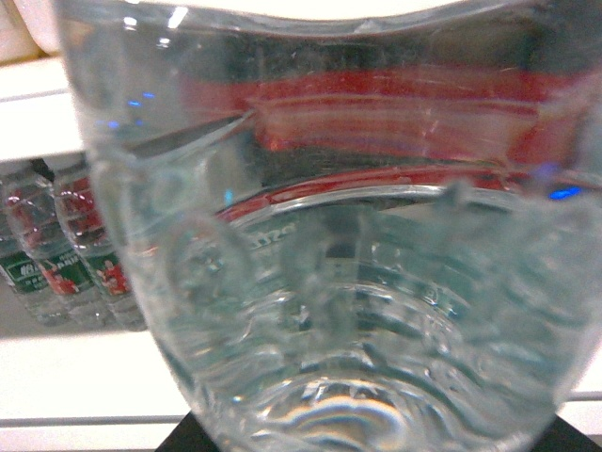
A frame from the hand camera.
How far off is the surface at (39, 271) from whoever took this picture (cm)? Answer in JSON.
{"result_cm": 42.5}
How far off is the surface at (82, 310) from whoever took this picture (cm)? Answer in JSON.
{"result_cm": 42.9}
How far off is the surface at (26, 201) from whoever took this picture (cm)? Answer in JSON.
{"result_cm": 36.5}
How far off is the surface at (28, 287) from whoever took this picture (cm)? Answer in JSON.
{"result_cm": 42.9}
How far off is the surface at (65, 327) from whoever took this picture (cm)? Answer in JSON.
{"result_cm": 46.0}
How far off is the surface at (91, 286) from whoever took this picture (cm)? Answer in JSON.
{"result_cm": 41.9}
